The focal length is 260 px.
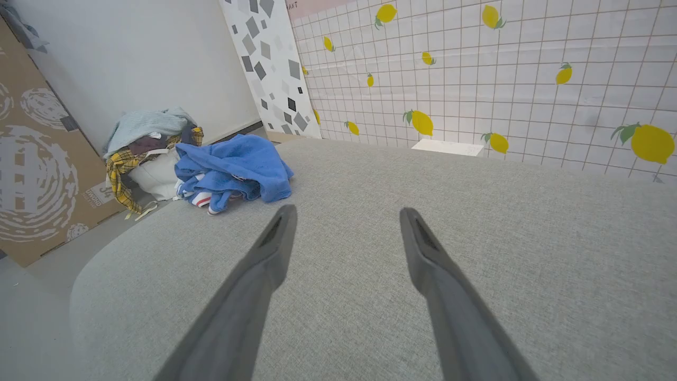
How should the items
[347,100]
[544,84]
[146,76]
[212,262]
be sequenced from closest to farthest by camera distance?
1. [212,262]
2. [544,84]
3. [347,100]
4. [146,76]

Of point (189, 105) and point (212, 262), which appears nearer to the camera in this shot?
point (212, 262)

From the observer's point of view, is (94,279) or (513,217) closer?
(513,217)

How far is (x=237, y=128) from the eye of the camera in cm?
195.8

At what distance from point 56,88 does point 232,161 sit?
1585 mm

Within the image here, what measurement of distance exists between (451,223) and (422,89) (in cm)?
72.4

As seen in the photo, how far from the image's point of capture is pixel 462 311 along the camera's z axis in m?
0.066

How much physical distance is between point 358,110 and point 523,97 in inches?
23.07

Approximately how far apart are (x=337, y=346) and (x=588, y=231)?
232 millimetres

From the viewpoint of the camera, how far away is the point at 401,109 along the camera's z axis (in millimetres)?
955

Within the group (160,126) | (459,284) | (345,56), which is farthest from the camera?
(160,126)

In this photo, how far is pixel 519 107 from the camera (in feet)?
2.317

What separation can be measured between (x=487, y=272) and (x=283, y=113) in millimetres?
1413

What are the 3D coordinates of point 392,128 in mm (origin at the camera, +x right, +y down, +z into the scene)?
(210, -236, 1025)

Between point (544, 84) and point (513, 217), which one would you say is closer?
point (513, 217)

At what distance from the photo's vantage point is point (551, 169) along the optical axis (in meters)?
0.311

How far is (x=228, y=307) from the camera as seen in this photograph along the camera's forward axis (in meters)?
0.065

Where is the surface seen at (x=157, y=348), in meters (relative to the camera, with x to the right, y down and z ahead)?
(-0.165, 0.146, 0.230)

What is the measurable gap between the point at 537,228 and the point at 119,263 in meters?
0.510

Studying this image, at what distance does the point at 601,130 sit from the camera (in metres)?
0.613

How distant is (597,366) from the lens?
5.51 inches

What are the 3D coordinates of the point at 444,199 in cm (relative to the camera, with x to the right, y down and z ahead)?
(11.9, 1.3, 29.4)

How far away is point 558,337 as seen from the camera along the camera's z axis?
0.516 ft
